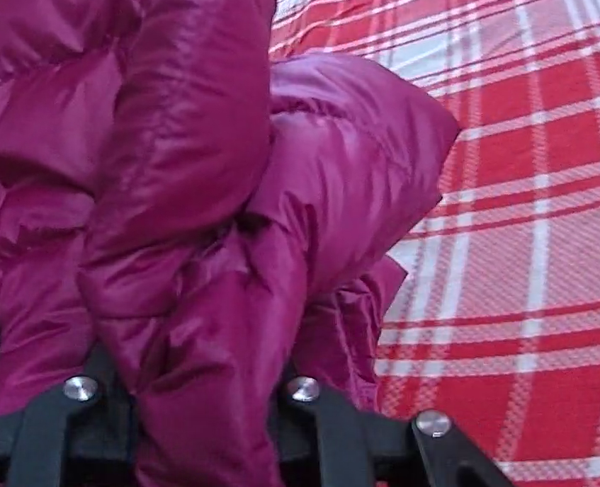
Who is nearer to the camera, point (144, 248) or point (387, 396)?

point (144, 248)

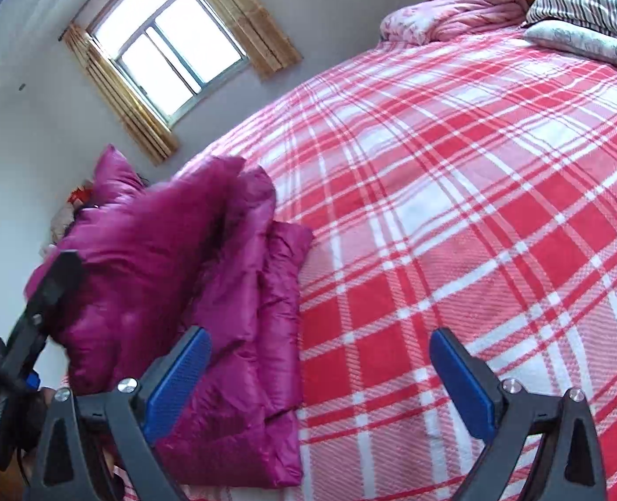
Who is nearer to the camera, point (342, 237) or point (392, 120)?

point (342, 237)

